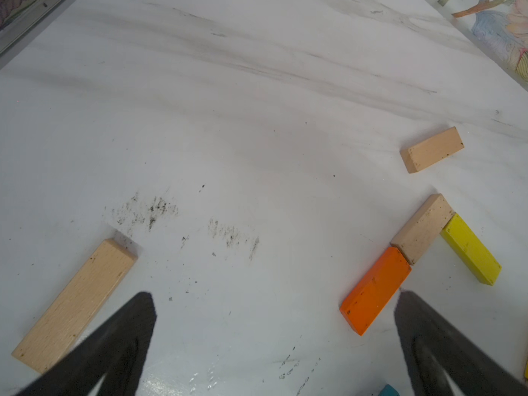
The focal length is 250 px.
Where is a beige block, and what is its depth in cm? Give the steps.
Position in the image: (47, 343)
Edge pixels: (59, 294), (91, 319)
Span in the image = √((91 − 59)² + (319 − 294)²) = 41 px
True span ≈ 2.9 cm
Depth = focal length × true span / span in the image = 250 × 2.9 / 41 = 17.7 cm
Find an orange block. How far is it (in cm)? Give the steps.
Position in the image: (364, 304)
Edge pixels: (349, 323), (402, 254)
Span in the image = √((402 − 349)² + (323 − 254)²) = 87 px
True span ≈ 8.8 cm
Depth = focal length × true span / span in the image = 250 × 8.8 / 87 = 25.3 cm
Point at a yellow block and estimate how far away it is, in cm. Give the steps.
Position in the image: (457, 233)
Edge pixels: (448, 223), (495, 280)
Span in the image = √((495 − 448)² + (280 − 223)²) = 74 px
True span ≈ 8.9 cm
Depth = focal length × true span / span in the image = 250 × 8.9 / 74 = 30.1 cm
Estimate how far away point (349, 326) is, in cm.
26.2
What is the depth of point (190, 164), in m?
0.249
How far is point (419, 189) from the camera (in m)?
0.318
